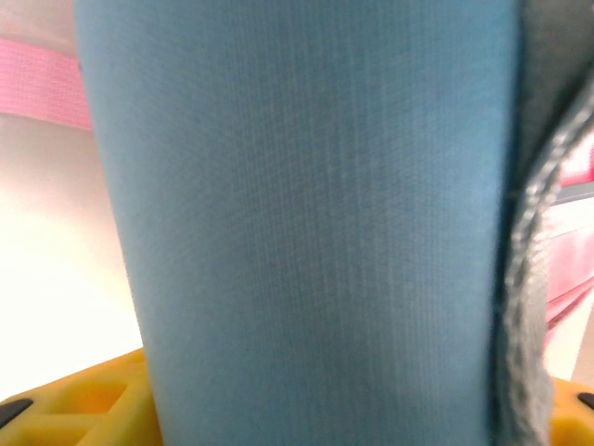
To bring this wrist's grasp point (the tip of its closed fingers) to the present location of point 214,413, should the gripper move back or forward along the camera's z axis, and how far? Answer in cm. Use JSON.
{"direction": "back", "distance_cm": 3.4}

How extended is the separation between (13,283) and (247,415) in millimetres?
132

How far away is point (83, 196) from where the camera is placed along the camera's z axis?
0.493 feet

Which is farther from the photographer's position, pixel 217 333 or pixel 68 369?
pixel 68 369

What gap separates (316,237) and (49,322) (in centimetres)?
14.9

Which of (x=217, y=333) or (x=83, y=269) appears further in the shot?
(x=83, y=269)

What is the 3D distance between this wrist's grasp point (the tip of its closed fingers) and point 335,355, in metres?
0.041

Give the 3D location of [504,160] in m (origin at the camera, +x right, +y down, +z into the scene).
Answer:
(0.030, -0.009, 0.052)

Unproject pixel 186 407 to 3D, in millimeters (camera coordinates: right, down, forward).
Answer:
(-19, 31, 61)

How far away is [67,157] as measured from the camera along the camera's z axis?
0.145m

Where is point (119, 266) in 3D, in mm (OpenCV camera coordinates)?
(-80, 20, 162)

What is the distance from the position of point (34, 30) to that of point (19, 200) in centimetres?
6.3

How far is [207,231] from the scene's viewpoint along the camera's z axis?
55 mm

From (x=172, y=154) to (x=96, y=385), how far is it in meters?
0.050

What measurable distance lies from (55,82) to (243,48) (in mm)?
127

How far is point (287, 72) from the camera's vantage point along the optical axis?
50 millimetres

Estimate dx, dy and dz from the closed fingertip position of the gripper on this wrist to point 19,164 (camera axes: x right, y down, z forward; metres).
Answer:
(-0.107, -0.057, 0.043)

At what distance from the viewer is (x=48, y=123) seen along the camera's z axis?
0.140 meters

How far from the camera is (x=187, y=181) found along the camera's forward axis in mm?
54

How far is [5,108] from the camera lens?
131 mm

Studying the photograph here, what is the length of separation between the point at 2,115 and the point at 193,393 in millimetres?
133

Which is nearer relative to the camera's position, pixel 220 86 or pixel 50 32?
pixel 220 86

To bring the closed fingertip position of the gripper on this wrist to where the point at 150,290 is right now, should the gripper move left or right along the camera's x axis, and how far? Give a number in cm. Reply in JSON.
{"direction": "left", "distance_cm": 2.6}

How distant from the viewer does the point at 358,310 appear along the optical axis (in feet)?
0.178

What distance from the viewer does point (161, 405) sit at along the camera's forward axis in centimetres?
6.5
